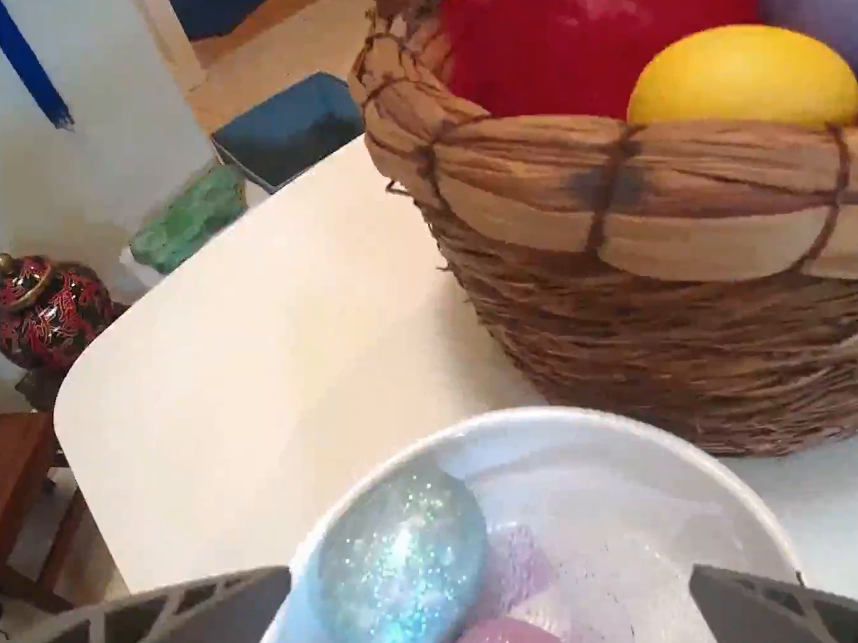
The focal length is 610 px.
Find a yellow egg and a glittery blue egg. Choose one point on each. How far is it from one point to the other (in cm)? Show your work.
Yellow egg: pixel (732, 70), depth ≈ 12.9 cm
Glittery blue egg: pixel (395, 583), depth ≈ 14.6 cm
Offset in the image plane ≈ 14.1 cm
Depth offset = 14.6 - 12.9 = 1.7 cm
Straight-line distance = √(offset in the image plane² + depth offset²) = √(14.1² + 1.7²) = 14.2 cm
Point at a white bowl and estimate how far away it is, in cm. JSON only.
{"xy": [620, 501], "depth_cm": 17.9}
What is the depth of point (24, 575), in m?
0.99
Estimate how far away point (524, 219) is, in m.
0.13
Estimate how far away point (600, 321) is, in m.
0.16
